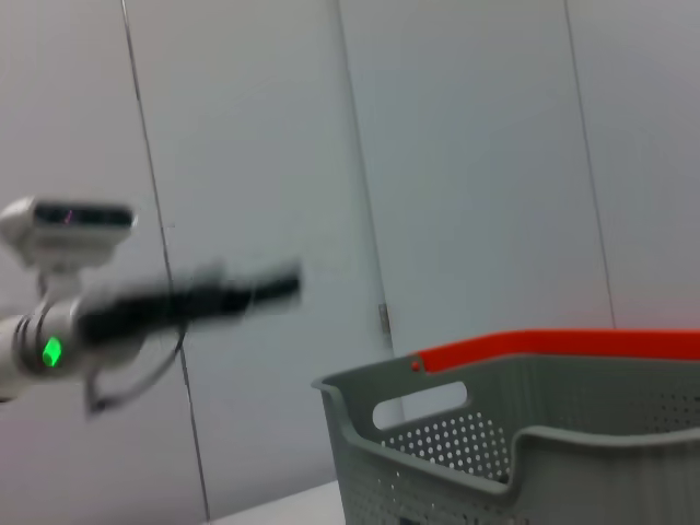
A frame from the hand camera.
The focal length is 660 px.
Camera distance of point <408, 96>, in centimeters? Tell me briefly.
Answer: The estimated depth of point <408, 96> from the camera is 85.6 cm.
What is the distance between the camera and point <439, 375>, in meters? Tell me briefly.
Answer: The camera sees point <439, 375> at a depth of 0.658 m.
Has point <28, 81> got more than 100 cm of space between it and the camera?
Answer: Nope
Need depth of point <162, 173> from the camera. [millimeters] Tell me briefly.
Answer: Point <162, 173> lies at roughly 864 mm from the camera.
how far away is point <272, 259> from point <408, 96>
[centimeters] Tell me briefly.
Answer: The actual distance between point <408, 96> and point <272, 259> is close to 28.6 cm.
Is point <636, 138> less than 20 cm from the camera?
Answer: Nope
